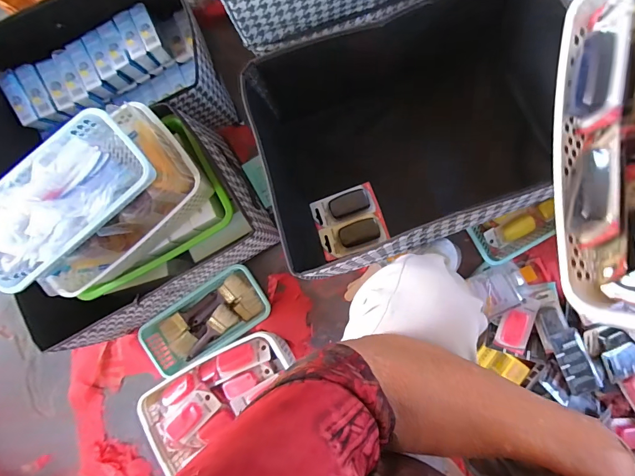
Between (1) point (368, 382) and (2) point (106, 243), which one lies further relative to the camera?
(2) point (106, 243)

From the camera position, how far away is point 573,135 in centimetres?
30.4

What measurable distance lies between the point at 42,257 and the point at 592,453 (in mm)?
641

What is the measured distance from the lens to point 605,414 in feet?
1.985

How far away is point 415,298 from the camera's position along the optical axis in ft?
0.986

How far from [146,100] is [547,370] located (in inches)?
38.85

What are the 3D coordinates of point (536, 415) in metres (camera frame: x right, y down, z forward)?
(0.161, 0.130, 0.252)

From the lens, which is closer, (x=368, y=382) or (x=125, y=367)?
(x=368, y=382)

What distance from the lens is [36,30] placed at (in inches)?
30.15

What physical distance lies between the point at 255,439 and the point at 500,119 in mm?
567

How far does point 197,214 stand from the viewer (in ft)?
2.238

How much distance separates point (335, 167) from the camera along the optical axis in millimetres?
618

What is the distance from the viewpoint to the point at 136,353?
0.851 m

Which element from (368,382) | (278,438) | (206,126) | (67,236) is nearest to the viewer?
(278,438)

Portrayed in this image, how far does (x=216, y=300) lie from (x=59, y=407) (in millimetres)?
460

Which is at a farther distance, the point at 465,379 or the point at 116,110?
the point at 116,110

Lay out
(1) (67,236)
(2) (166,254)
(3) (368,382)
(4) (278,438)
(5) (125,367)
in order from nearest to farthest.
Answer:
1. (4) (278,438)
2. (3) (368,382)
3. (1) (67,236)
4. (2) (166,254)
5. (5) (125,367)

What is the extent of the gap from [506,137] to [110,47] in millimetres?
798

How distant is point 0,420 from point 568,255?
1.169 meters

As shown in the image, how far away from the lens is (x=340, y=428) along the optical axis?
0.201 m

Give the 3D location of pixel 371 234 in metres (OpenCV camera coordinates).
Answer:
(0.091, -0.006, 0.569)

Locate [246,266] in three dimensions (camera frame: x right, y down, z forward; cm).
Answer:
(-14.4, 5.7, 76.9)

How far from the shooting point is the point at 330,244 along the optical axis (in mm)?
589
